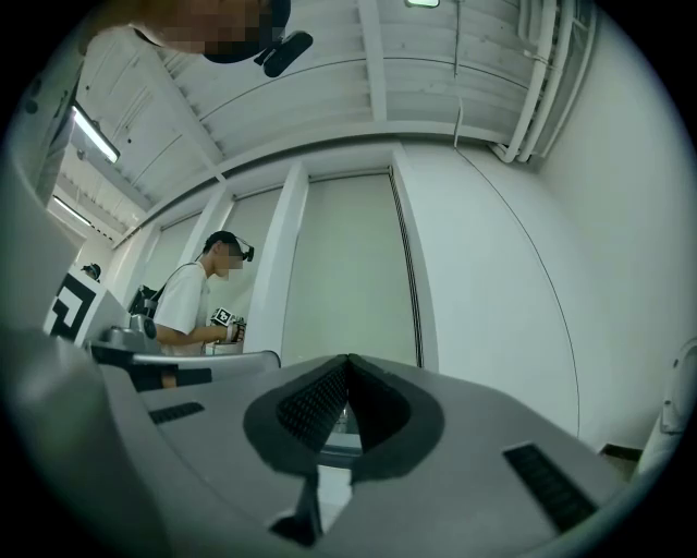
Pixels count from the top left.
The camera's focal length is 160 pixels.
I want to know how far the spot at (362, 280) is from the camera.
roughly 35.2 in

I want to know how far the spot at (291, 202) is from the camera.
roughly 39.3 in

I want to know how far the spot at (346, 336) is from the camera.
roughly 31.2 in

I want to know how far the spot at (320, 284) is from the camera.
roughly 36.3 in

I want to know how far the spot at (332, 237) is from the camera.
roughly 41.0 in

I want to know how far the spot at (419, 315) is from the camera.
roughly 30.6 in

